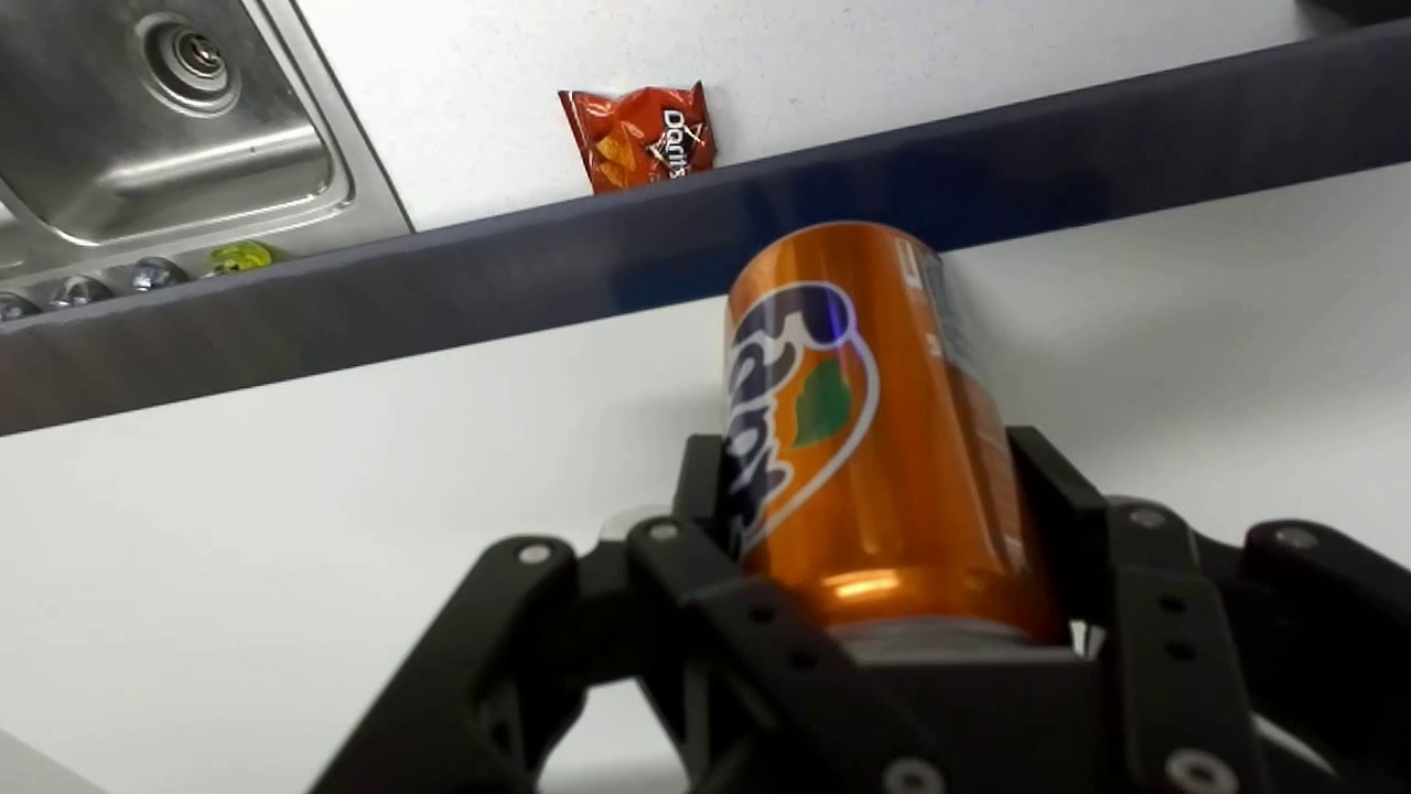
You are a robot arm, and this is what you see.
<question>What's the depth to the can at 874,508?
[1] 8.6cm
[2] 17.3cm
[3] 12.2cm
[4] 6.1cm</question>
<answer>3</answer>
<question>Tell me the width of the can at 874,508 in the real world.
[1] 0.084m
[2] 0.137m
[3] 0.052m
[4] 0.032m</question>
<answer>3</answer>
